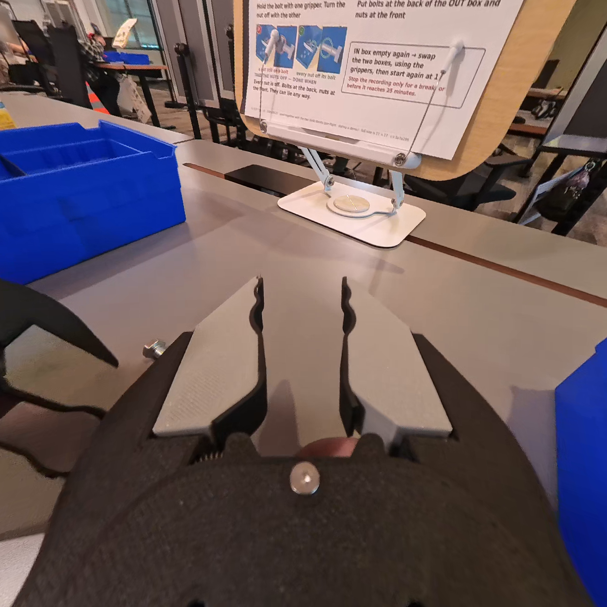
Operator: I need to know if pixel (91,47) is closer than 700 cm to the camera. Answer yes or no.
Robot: Yes.
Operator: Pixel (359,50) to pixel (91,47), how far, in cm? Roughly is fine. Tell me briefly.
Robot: I'd say 486 cm.
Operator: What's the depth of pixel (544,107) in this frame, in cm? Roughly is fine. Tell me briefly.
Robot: 173 cm or so.
